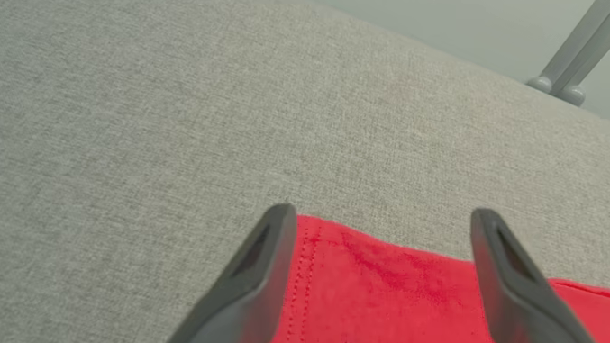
Of pixel <437, 265> and pixel <247, 121>, the lower depth value goes to pixel <437, 265>.
In camera coordinates, pixel <515, 124> has a depth of 27.3 centimetres.
In this image, the depth of pixel <372, 230> is roughly 18.6 centimetres.
The straight-line distance between pixel <247, 121> and pixel <157, 224> is 6.7 centimetres.
Looking at pixel <157, 224> and pixel <505, 112>, the one further back is pixel <505, 112>.
From the lens, pixel <323, 274> is about 16.6 centimetres away.
